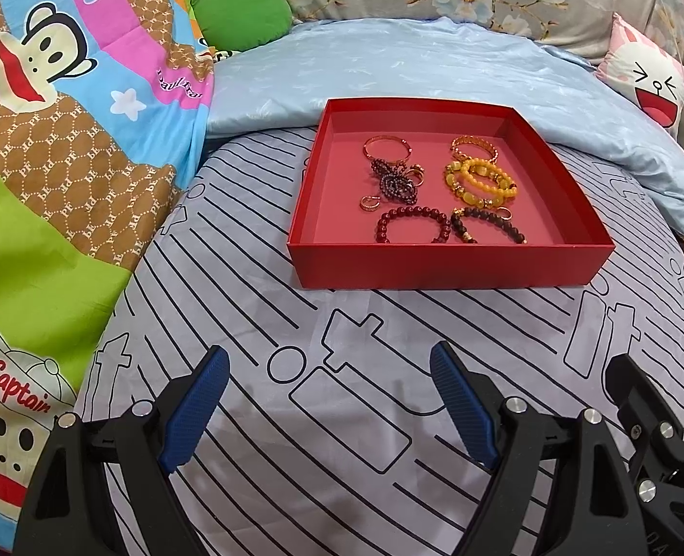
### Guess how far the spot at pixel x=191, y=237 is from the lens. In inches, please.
About 10.0 in.

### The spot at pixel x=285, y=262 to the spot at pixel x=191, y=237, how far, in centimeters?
About 10.4 cm.

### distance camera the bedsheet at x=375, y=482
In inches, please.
About 5.4 in.

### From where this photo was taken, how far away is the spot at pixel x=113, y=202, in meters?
About 0.271 m.

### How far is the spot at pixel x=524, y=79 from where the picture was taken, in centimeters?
About 40.5 cm.

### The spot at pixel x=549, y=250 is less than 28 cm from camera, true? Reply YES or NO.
YES.

